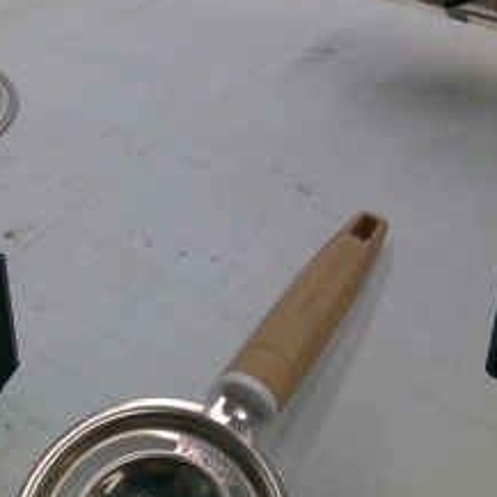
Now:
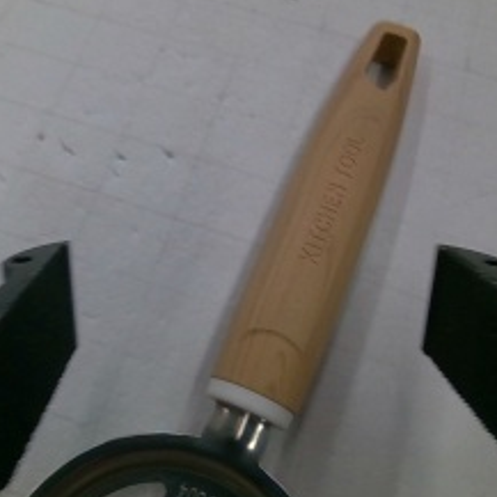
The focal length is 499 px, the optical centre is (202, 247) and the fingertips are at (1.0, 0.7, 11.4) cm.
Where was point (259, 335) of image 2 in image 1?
[262, 348]
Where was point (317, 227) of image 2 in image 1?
[308, 298]
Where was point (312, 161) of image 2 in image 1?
[309, 267]
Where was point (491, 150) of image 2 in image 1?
[435, 298]
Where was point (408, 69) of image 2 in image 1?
[378, 237]
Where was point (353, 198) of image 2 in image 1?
[334, 289]
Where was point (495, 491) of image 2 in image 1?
out of view
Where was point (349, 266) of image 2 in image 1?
[327, 330]
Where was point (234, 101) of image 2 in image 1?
[262, 239]
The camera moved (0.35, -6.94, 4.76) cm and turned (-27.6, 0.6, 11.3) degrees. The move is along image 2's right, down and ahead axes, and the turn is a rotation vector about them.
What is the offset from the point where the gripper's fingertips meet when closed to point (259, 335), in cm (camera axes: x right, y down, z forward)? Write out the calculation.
Match in image 1: (262, 348)
Lens distortion: small
Without the rotation = (262, 348) rotated by (27.6, -0.6, -11.3) degrees = (253, 90)
Disparity in y = 90 − 335 = -245 px
Pixels from centre = 90 − 247 = -157 px
Depth = (focal length × move down − pixels from centre × move ahead) ÷ disparity = (499 × (-6.94) − (-157) × 4.76) ÷ (-245) = (-3463.06 − (-747.32)) ÷ (-245) = -2715.74 ÷ (-245) = 11.1 cm
Right of the camera = (x − centre x) × depth ÷ focal length = (259 − 202) × 11.1 ÷ 499 = 1.3 cm
Down from the camera = (y − centre y) × depth ÷ focal length = (335 − 247) × 11.1 ÷ 499 = 2.0 cm
Offset = (right, down, depth) − fingertips = (1.3, 2.0, 11.1) − (1.0, 0.7, 11.4) = (0.3, 1.3, -0.3) cm
Between the fingers? maybe
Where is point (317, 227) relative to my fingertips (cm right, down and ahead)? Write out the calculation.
Match in image 1: (308, 298)
Lens distortion: small
Without the rotation = (308, 298) rotated by (27.6, -0.6, -11.3) degrees = (294, 25)
Disparity in y = 25 − 227 = -202 px
Pixels from centre = 25 − 247 = -222 px
Depth = (focal length × move down − pixels from centre × move ahead) ÷ disparity = (499 × (-6.94) − (-222) × 4.76) ÷ (-202) = (-3463.06 − (-1056.72)) ÷ (-202) = -2406.34 ÷ (-202) = 11.9 cm
Right of the camera = (x − centre x) × depth ÷ focal length = (317 − 202) × 11.9 ÷ 499 = 2.7 cm
Down from the camera = (y − centre y) × depth ÷ focal length = (227 − 247) × 11.9 ÷ 499 = -0.5 cm
Offset = (right, down, depth) − fingertips = (2.7, -0.5, 11.9) − (1.0, 0.7, 11.4) = (1.7, -1.2, 0.5) cm
Between the fingers? maybe
